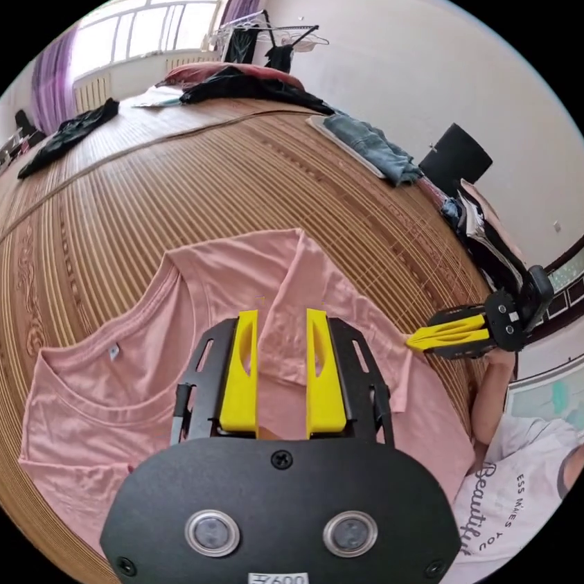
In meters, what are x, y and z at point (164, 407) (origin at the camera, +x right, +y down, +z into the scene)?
(-0.213, 0.189, 0.245)

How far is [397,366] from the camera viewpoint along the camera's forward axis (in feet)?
1.400

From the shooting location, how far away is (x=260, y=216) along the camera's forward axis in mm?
496

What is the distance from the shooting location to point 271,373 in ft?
1.101

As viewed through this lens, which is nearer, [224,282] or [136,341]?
[136,341]

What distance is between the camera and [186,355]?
303 mm

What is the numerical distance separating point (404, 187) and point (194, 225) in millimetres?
1058

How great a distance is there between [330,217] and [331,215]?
0.51 inches

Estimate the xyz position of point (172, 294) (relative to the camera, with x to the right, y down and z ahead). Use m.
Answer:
(-0.231, 0.001, 0.337)

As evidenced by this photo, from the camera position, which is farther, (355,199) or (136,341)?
(355,199)

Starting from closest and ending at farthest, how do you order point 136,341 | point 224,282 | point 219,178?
point 136,341
point 224,282
point 219,178

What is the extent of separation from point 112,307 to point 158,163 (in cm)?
50.8

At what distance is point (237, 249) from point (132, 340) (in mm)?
283

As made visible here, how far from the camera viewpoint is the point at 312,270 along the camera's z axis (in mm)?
451

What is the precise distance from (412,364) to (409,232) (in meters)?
0.480

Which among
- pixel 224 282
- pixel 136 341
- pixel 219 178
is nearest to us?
pixel 136 341

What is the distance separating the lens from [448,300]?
591 millimetres

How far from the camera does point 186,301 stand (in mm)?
343

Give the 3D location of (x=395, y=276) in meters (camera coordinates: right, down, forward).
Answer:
(0.312, -0.053, 0.547)

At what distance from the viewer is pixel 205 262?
0.377m

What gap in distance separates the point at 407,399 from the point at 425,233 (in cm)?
66.2

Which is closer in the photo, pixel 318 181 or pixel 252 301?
pixel 252 301

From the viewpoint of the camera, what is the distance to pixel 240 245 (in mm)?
416
